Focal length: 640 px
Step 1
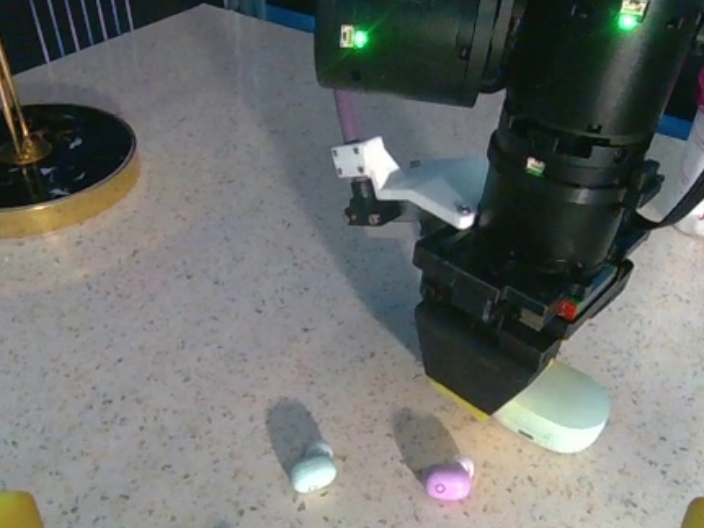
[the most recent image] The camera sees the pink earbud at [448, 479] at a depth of 11 in.
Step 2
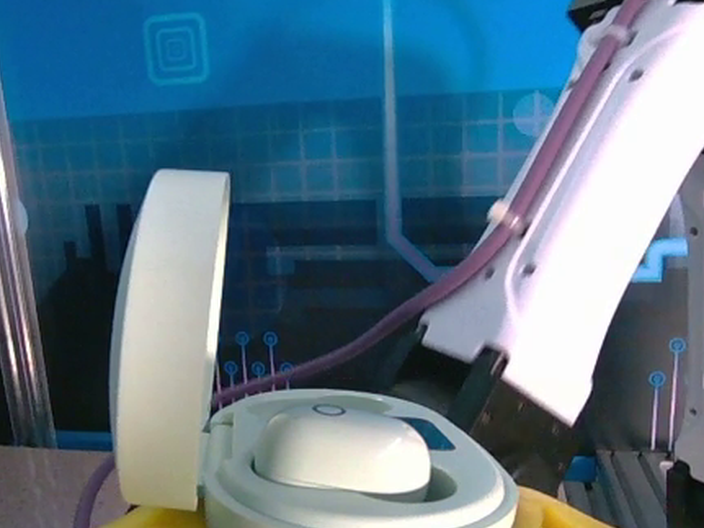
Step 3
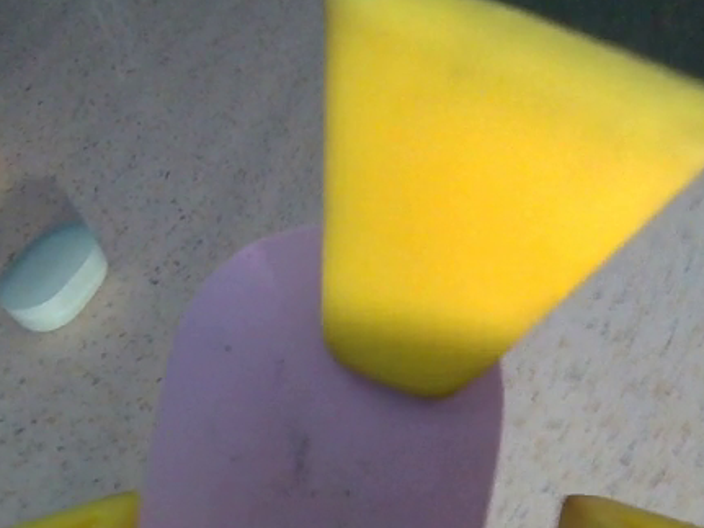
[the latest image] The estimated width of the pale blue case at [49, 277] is 2 in.
